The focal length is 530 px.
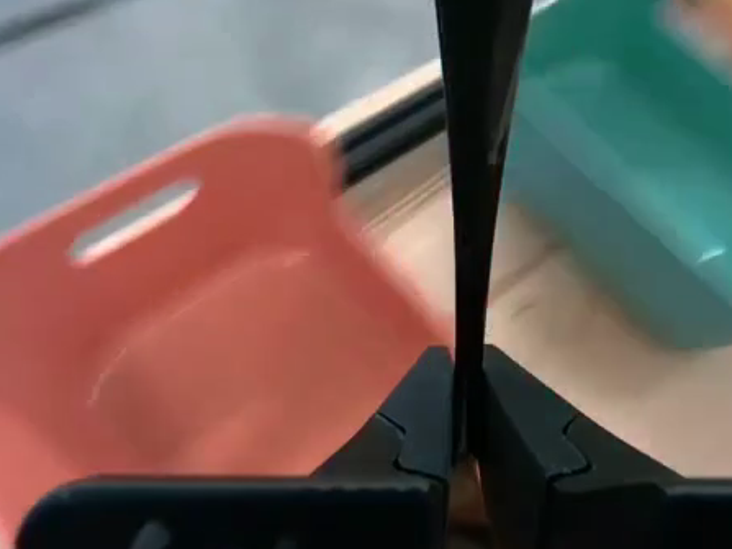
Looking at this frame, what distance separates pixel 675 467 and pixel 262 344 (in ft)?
0.63

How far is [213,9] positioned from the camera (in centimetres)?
120.9

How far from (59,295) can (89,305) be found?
0.044ft

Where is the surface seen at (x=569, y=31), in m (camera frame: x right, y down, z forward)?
(0.115, -0.137, 0.290)

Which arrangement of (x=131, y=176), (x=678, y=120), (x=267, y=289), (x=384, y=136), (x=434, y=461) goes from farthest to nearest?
(x=678, y=120)
(x=384, y=136)
(x=267, y=289)
(x=131, y=176)
(x=434, y=461)

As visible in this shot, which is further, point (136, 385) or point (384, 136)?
point (384, 136)

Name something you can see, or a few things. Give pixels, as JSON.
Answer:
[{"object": "thin black handle", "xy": [467, 176]}]

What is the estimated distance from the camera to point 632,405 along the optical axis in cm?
23.4

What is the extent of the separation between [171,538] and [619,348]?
251 millimetres

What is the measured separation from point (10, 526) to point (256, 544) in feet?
0.46

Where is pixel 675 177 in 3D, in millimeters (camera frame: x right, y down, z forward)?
(177, -56, 288)

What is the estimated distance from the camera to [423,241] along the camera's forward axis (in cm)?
26.5

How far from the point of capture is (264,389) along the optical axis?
0.23 meters

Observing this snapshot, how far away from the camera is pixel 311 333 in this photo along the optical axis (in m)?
0.24

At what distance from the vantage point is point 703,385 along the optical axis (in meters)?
0.24

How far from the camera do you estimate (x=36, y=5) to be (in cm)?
119.4

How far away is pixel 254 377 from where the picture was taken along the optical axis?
0.23 m

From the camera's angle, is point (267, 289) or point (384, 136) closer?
point (267, 289)
